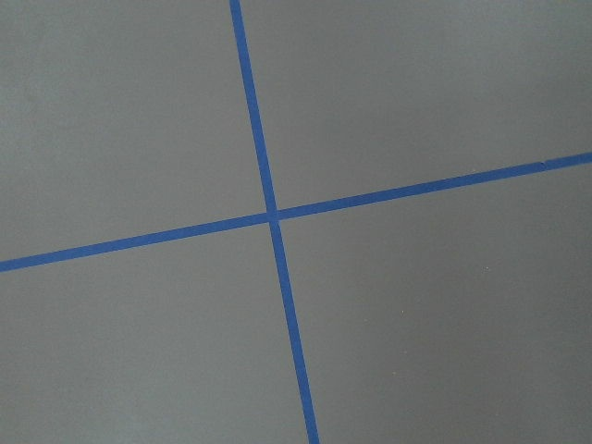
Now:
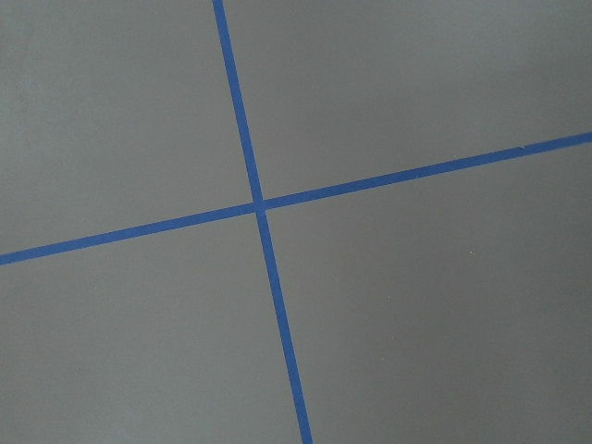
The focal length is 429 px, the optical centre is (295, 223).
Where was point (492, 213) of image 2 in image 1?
[509, 228]
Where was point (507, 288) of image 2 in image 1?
[522, 304]
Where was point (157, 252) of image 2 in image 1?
[168, 261]
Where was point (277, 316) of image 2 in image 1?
[289, 329]
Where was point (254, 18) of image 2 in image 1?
[272, 24]
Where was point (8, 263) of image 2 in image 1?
[15, 268]
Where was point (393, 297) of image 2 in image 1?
[407, 311]
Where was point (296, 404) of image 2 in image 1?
[306, 418]
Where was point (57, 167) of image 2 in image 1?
[67, 172]
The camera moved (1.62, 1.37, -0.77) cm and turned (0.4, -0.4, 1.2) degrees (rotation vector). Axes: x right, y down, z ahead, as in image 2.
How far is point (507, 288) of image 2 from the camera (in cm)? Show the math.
Match in image 1: (522, 304)
Lens distortion: small
Corrected for the turn = (522, 304) rotated by (-0.4, 0.4, -1.2) degrees = (528, 303)
Parallax in x = 528 - 507 = 21 px
Pixels from centre = 528 - 295 = 233 px
Depth = (focal length * move right - pixels from centre * move ahead) / parallax = (429 * 1.62 - 233 * (-0.77)) / 21 = (694.98 - (-179.41)) / 21 = 874.39 / 21 = 41.6 cm
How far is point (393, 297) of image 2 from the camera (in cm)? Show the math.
Match in image 1: (407, 311)
Lens distortion: small
Corrected for the turn = (407, 311) rotated by (-0.4, 0.4, -1.2) degrees = (412, 312)
Parallax in x = 412 - 393 = 19 px
Pixels from centre = 412 - 295 = 117 px
Depth = (focal length * move right - pixels from centre * move ahead) / parallax = (429 * 1.62 - 117 * (-0.77)) / 19 = (694.98 - (-90.09)) / 19 = 785.07 / 19 = 41.3 cm
